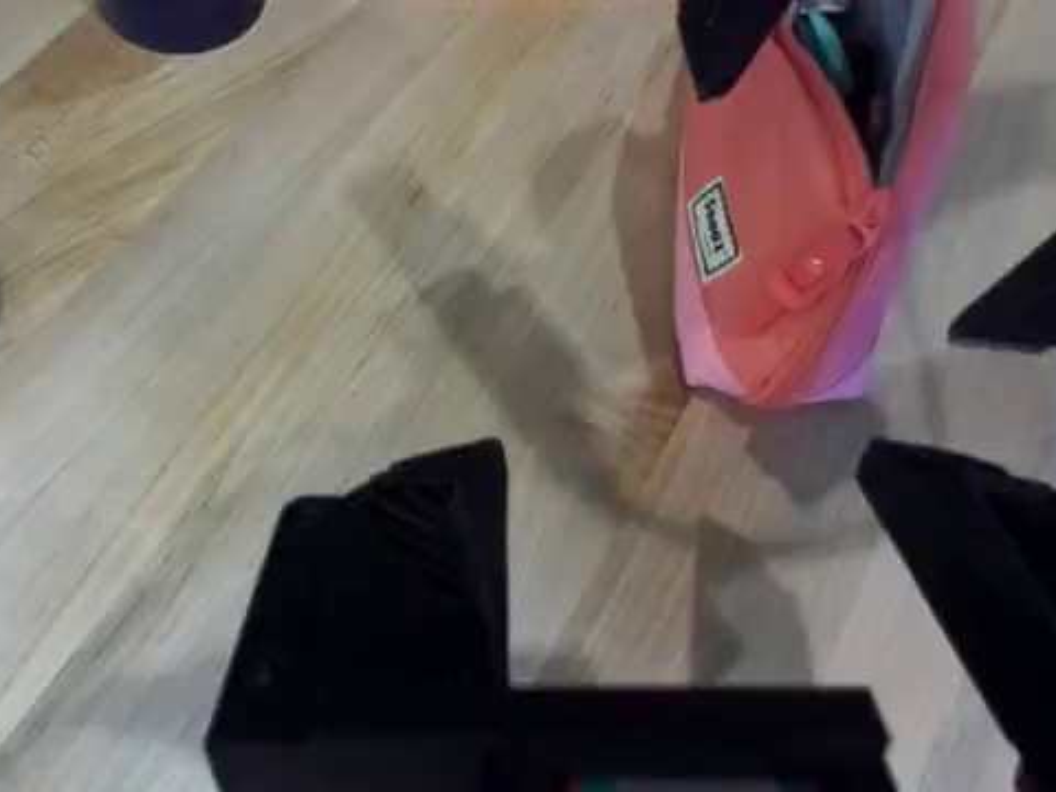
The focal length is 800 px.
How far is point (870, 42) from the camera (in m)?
0.36
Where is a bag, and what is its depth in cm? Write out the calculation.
Pixel: (788, 251)
Endpoints: (677, 200), (921, 204)
Size in the image = √((921 − 677)² + (204 − 200)²) = 244 px
Actual size ≈ 9.1 cm
Depth = focal length × actual size ÷ size in the image = 800 × 9.1 ÷ 244 = 29.8 cm
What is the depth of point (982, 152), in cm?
39.8
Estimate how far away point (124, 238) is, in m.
0.32
